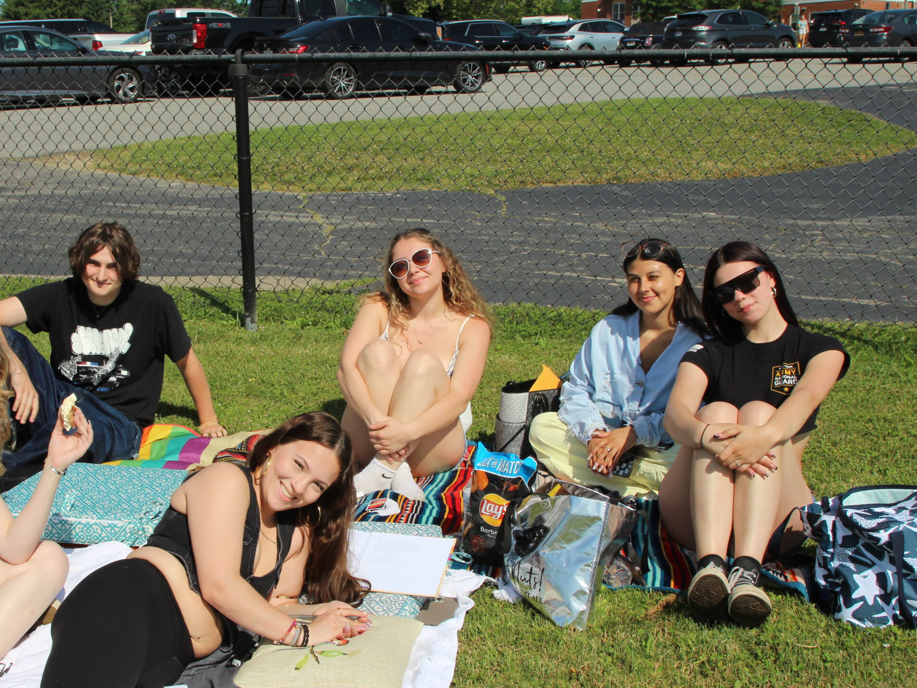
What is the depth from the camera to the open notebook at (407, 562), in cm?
345.5
